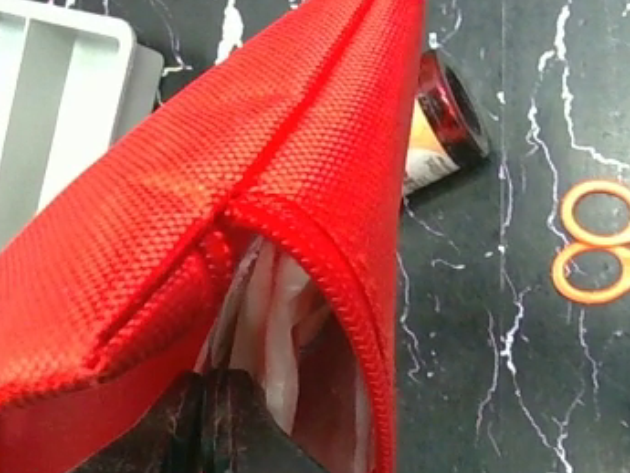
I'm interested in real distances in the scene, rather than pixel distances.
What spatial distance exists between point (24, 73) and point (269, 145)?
300mm

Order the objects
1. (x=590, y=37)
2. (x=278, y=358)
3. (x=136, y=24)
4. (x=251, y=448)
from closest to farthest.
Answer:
(x=251, y=448)
(x=278, y=358)
(x=590, y=37)
(x=136, y=24)

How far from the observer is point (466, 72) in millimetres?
301

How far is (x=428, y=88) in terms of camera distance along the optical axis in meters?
0.261

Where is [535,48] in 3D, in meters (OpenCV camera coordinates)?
(0.083, -0.071, 0.290)

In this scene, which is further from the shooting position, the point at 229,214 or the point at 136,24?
the point at 136,24

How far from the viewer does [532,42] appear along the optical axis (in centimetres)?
29.0

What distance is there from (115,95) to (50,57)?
0.236 feet

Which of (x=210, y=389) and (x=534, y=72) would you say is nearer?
(x=210, y=389)

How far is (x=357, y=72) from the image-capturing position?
138 mm

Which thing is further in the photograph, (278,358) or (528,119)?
(528,119)

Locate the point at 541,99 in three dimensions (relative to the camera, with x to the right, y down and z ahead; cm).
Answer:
(8.5, -5.1, 28.8)

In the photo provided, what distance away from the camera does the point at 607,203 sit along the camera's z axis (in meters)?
0.276

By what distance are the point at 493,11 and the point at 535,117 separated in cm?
4.6

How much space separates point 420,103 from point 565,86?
6.2 centimetres

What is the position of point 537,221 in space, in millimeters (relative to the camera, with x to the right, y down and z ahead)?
(85, -5, 286)

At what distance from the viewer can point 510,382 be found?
0.945 ft

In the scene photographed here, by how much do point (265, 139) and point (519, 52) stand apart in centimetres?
20.2

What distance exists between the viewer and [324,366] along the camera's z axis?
0.497 ft

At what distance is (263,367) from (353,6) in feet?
0.245

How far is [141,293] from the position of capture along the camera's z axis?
9.4 cm

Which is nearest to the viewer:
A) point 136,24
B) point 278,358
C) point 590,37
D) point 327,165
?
point 327,165

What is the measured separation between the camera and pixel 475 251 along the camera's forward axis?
0.296 m
